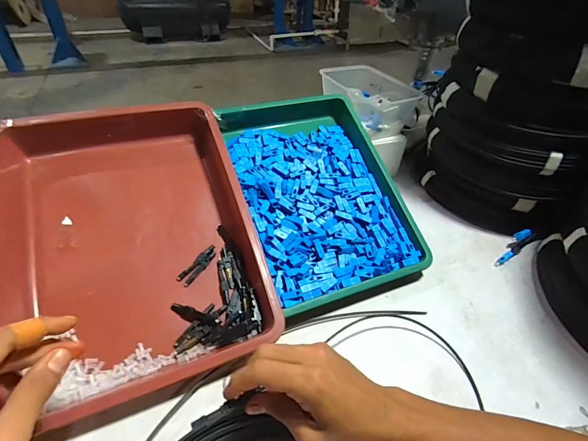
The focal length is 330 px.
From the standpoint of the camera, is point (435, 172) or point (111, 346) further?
point (435, 172)

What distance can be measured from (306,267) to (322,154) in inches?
7.54

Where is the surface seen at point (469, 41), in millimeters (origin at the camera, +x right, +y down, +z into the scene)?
(252, -257, 467)

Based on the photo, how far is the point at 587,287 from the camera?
0.382 metres

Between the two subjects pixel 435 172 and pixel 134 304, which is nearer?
pixel 134 304

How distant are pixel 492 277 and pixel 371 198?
0.204 metres

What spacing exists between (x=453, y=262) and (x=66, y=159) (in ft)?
1.804

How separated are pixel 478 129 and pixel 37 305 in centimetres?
60.5

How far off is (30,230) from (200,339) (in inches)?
9.37

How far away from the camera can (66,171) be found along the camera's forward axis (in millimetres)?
424

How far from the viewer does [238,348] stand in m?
0.351

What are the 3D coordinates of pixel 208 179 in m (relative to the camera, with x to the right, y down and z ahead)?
(-0.123, -0.059, 0.467)

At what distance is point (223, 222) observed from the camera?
441 mm

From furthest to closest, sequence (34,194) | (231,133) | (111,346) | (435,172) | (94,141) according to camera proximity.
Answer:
(435,172) → (231,133) → (94,141) → (34,194) → (111,346)

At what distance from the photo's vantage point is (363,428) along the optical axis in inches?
9.59

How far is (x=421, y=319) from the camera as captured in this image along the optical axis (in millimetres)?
407

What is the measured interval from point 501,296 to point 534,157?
0.196 m

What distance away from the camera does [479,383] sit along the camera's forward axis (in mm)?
348

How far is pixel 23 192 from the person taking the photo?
0.399 m

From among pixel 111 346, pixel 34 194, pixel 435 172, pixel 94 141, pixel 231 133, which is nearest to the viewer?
pixel 111 346

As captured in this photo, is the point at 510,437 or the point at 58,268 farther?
the point at 58,268

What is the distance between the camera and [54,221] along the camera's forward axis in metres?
0.397

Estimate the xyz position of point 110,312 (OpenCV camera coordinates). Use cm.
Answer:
(-20.8, 10.4, 37.1)
